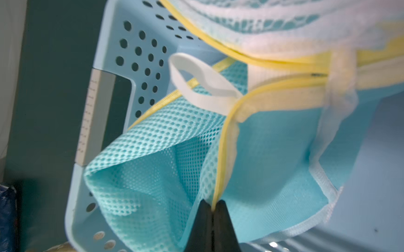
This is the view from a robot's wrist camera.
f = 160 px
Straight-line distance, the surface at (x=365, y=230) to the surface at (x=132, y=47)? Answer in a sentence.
The surface at (x=365, y=230) and the surface at (x=132, y=47) are 9.4 inches apart.

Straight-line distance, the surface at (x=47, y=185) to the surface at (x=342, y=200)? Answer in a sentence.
The surface at (x=47, y=185) and the surface at (x=342, y=200) are 18.1 inches apart.

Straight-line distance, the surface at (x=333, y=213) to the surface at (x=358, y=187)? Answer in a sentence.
The surface at (x=333, y=213) and the surface at (x=358, y=187) are 1.1 inches apart.

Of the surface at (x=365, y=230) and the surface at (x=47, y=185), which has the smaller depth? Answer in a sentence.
When the surface at (x=365, y=230) and the surface at (x=47, y=185) are compared by distance to the camera, the closer is the surface at (x=365, y=230).

